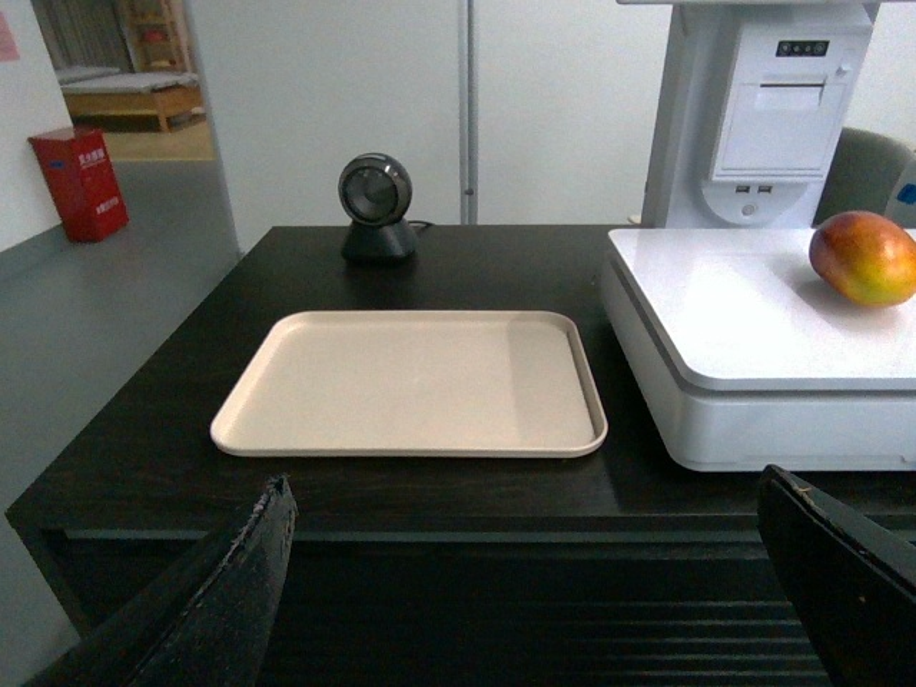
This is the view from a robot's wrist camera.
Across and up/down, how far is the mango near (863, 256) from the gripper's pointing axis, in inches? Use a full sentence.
In the gripper's own frame, pointing the fingers straight at the mango near (863, 256) calls for a shift of 11 in right and 3 in down.
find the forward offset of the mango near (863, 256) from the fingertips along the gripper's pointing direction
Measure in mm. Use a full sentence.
Along the gripper's pointing direction, the mango near (863, 256) lies ahead of the fingertips by 313 mm.
